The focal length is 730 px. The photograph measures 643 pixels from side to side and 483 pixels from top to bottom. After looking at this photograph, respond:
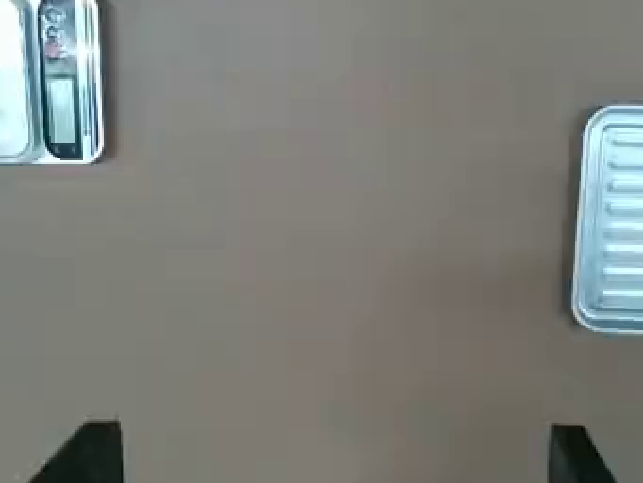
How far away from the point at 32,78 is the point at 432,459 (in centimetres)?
48.7

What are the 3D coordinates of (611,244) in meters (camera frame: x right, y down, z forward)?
(0.253, 0.003, 0.621)

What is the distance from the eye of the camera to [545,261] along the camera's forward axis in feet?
2.08

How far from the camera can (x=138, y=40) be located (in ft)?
2.07

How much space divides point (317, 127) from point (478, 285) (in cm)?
19.8

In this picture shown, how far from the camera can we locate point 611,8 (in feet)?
1.92

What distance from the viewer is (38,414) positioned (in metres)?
0.71

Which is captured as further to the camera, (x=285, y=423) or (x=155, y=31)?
(x=285, y=423)

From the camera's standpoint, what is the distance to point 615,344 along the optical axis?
0.64m

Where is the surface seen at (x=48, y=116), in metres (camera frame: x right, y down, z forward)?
(-0.232, -0.108, 0.638)

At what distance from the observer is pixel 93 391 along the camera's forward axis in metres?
0.70

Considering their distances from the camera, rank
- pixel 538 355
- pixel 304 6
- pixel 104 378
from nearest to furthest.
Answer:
pixel 304 6 → pixel 538 355 → pixel 104 378

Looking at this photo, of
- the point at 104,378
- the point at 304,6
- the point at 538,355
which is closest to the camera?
the point at 304,6

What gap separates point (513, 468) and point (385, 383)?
14.4 centimetres

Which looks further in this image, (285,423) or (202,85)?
(285,423)

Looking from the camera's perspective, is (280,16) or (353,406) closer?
(280,16)

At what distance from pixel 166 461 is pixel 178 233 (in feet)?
0.71

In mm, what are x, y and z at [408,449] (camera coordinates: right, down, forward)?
(81, 191, 680)

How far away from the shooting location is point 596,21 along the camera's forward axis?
58.8 cm

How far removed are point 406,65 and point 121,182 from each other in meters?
0.27

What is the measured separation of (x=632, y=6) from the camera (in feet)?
1.91

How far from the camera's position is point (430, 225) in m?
0.64

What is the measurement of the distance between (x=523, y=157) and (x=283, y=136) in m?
0.21
